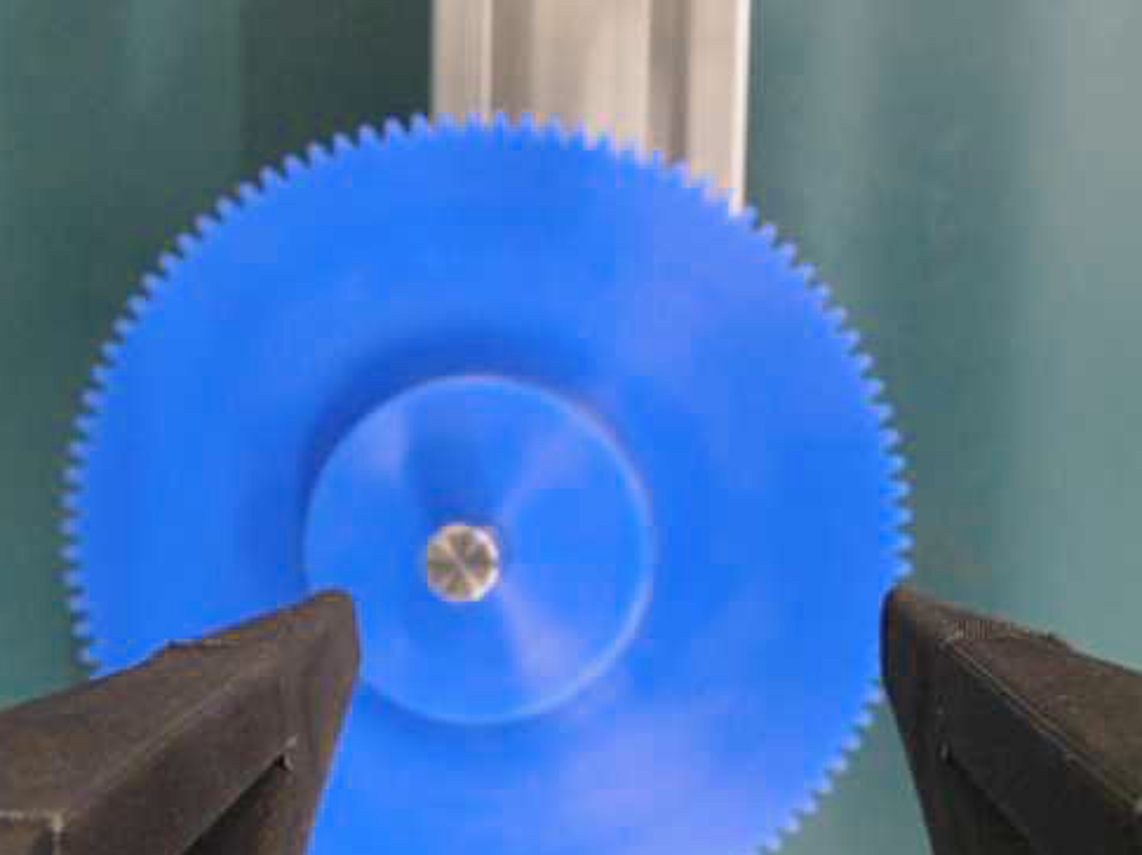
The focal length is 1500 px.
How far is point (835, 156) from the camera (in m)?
0.311
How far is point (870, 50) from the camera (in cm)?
30.9
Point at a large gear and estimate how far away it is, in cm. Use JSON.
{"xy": [480, 376], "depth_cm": 25.6}
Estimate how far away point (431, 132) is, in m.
0.258
